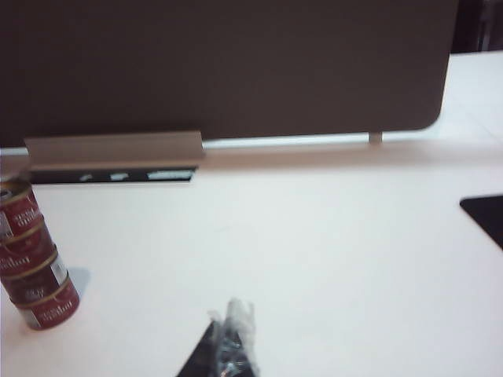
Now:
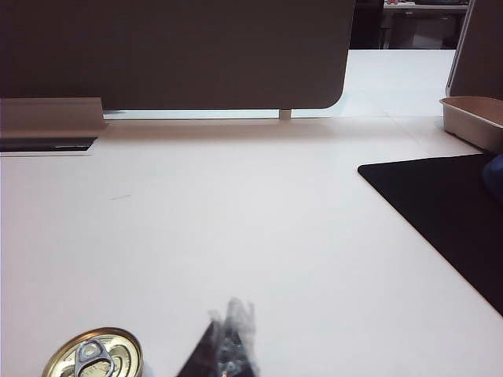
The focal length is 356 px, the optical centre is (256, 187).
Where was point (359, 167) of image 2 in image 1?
[462, 201]
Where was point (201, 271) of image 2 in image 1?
[298, 313]
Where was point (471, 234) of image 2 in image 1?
out of view
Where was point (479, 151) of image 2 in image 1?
out of view
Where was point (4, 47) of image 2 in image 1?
[120, 89]
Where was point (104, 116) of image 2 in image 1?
[204, 146]
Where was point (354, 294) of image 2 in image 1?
[458, 353]
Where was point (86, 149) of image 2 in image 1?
[188, 179]
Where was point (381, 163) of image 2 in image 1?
[488, 197]
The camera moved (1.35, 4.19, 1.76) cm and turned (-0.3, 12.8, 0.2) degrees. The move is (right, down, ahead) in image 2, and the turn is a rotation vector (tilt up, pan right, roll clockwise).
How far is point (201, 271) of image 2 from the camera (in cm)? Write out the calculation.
Same point in image 1: (298, 313)
Lens distortion: small
With the camera's turn undone = (298, 313) rotated by (0.3, -12.8, -0.2) degrees = (219, 311)
Parallax in y = 311 - 271 = 40 px
Pixels from centre = 311 - 187 = 124 px
Depth = (focal length * move down - pixels from centre * move ahead) / parallax = (356 * 4.19 - 124 * 1.76) / 40 = (1491.64 - 218.24) / 40 = 1273.4 / 40 = 31.8 cm
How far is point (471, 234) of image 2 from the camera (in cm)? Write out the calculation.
Same point in image 1: out of view, so can't triangulate
Depth ~ 37.6 cm
